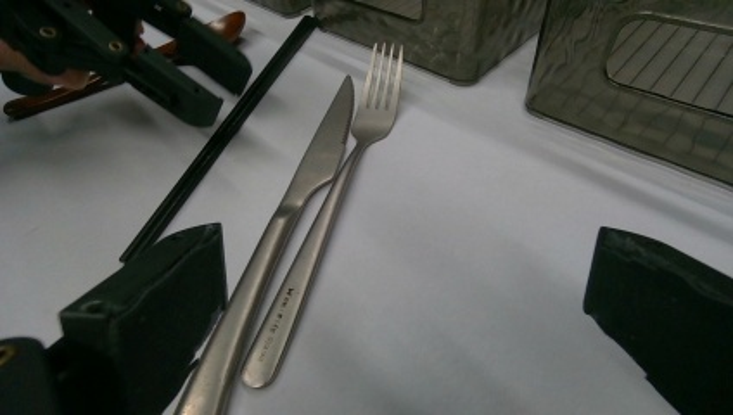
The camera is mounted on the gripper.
the spot at (595,296) or the spot at (510,256) farther away: The spot at (510,256).
est. distance the spot at (175,191) to the spot at (529,300): 7.1 in.
viewer distance to the spot at (529,300): 5.5 in.
real distance the spot at (510,256) to the spot at (424,173): 2.3 in.
